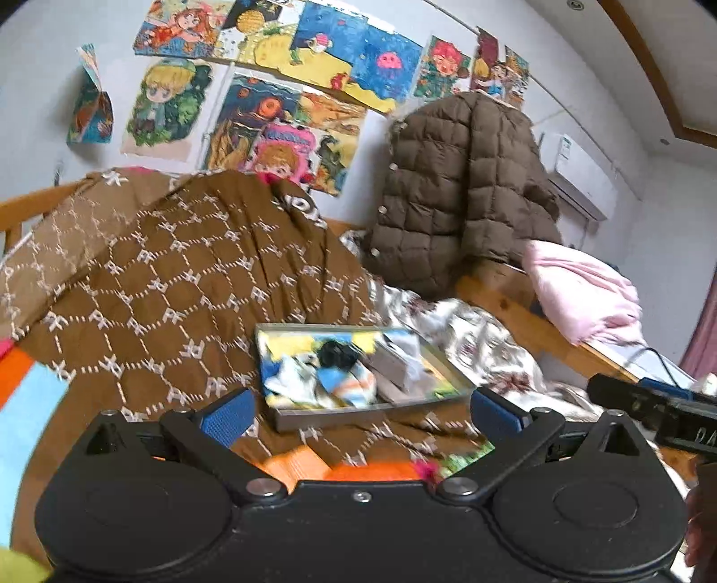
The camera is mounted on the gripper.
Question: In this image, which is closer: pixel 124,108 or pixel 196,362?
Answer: pixel 196,362

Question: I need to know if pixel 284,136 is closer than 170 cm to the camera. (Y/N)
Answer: Y

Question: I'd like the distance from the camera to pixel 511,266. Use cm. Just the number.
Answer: 79.2

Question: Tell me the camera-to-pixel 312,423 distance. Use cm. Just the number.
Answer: 43.1

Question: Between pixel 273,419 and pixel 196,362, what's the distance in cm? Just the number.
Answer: 13.7

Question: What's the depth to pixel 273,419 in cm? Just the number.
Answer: 42.4

